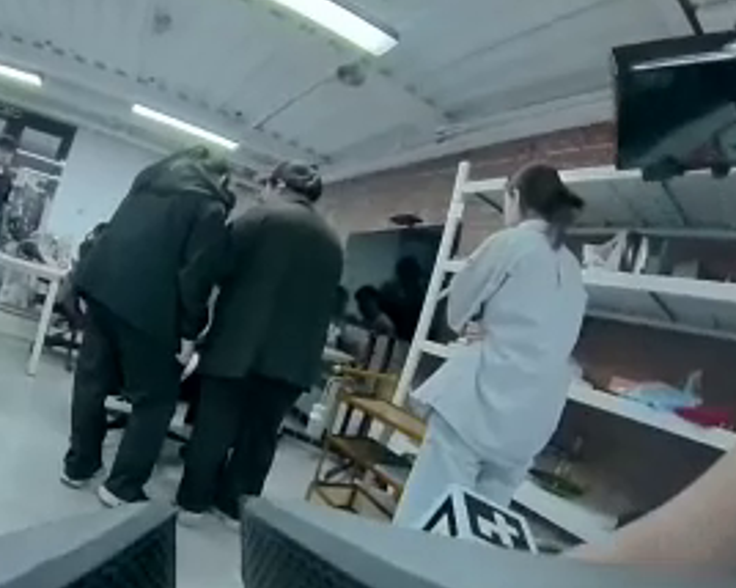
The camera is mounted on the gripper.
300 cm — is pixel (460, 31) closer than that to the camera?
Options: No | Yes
Yes
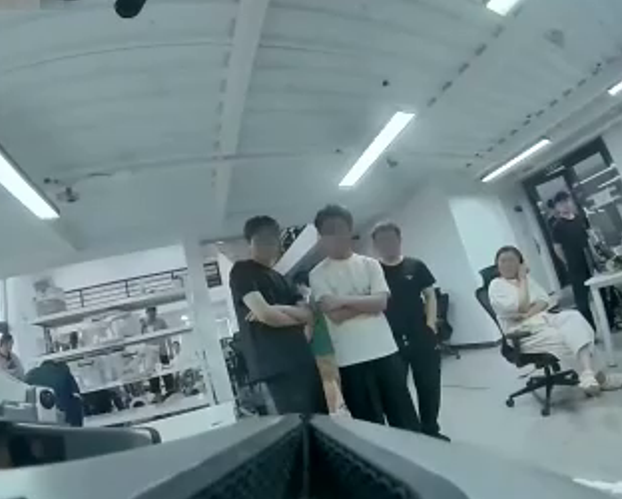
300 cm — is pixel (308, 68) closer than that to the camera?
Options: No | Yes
Yes
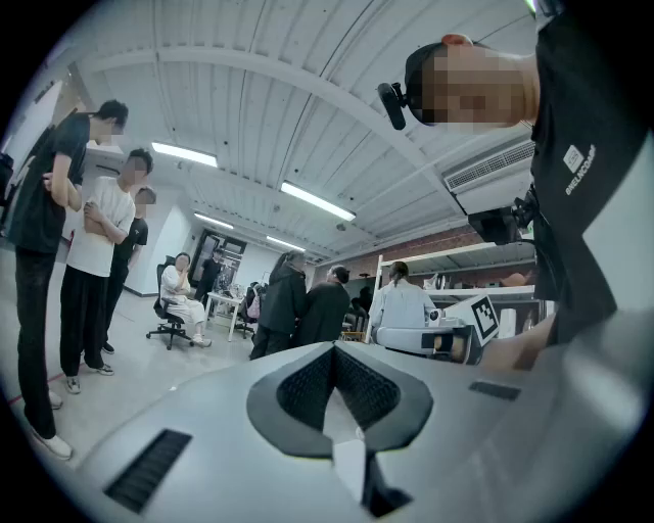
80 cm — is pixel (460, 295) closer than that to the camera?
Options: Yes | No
No
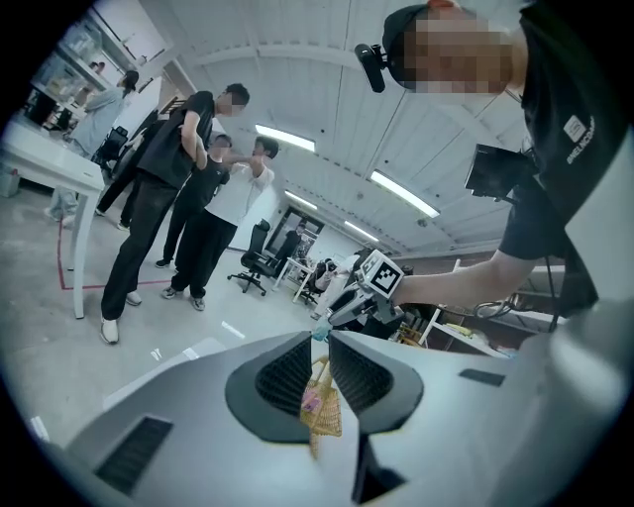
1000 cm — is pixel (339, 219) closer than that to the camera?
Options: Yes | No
Yes
